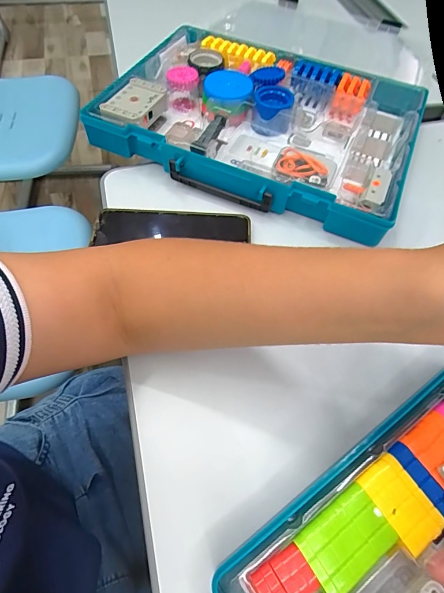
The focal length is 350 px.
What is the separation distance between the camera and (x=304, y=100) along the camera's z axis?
0.469 meters

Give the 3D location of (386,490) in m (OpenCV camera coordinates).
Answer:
(0.104, 0.123, 0.222)

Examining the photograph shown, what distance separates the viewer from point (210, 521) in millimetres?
248

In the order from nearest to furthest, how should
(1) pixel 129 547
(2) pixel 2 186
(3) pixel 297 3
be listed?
(1) pixel 129 547 → (3) pixel 297 3 → (2) pixel 2 186

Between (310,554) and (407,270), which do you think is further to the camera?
(310,554)

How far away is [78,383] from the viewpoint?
0.476m

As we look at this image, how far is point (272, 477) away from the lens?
10.27 inches

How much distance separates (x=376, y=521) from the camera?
0.213 metres

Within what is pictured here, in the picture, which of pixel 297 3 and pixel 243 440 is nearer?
pixel 243 440

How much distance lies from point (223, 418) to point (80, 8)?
207.6 centimetres

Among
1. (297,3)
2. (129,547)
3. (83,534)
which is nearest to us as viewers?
(83,534)

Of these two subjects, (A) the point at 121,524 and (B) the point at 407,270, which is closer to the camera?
(B) the point at 407,270

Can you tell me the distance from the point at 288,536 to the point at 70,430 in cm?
30.4

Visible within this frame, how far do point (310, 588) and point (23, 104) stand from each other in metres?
1.151

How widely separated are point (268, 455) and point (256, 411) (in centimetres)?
3.4

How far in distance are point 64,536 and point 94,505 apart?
0.233ft

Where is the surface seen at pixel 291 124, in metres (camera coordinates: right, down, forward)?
(0.086, -0.213, 0.434)

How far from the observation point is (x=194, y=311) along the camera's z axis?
22.4 centimetres

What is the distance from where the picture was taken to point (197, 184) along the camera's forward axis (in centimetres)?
39.0

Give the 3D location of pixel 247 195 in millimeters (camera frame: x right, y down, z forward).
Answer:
(28, -108, 373)

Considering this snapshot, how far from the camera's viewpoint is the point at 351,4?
0.682m

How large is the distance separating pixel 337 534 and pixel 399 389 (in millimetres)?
133

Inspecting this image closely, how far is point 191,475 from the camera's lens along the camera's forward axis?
266mm
